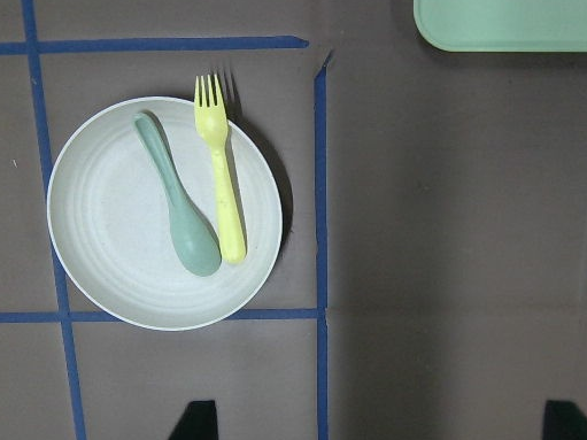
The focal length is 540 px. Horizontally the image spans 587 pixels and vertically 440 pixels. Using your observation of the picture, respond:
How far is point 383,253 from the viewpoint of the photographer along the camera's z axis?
0.49 meters

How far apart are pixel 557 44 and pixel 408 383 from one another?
0.33m

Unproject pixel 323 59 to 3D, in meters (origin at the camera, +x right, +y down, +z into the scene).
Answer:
(0.026, -0.136, 0.459)

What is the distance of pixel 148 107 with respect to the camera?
18.20 inches

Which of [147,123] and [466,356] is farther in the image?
[466,356]

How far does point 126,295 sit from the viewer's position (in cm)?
50.3

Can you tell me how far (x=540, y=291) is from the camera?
0.48m

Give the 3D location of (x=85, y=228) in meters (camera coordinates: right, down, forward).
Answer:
(-0.185, 0.007, 0.494)

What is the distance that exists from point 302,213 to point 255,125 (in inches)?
3.43

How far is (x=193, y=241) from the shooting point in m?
0.48

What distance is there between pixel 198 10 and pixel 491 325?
0.38 metres

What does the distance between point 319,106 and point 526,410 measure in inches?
13.91

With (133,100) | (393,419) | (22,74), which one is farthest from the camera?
(393,419)

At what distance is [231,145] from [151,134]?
0.07 meters

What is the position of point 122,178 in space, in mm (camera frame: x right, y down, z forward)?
(-151, -36, 489)

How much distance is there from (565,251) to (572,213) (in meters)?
0.04

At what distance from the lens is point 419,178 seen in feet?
1.55

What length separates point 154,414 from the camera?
20.90 inches

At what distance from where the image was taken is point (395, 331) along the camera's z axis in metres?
0.50

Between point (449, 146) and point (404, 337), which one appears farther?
point (404, 337)

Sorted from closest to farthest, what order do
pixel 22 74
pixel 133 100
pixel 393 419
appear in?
pixel 133 100 < pixel 22 74 < pixel 393 419

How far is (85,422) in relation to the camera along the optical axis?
21.13 inches

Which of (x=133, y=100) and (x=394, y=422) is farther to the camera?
(x=394, y=422)
